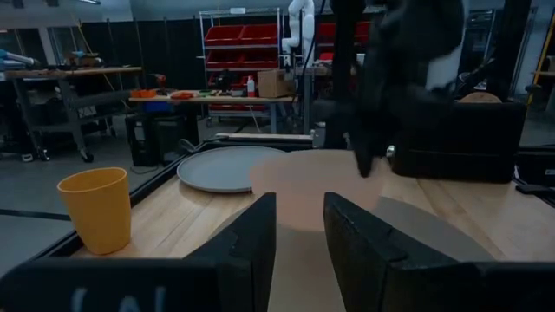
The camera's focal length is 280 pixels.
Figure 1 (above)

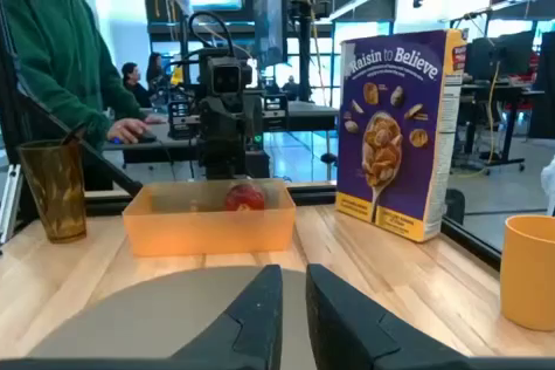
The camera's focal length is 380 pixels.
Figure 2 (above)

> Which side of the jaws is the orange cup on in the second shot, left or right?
Right
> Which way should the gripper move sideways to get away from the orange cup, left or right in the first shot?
Right
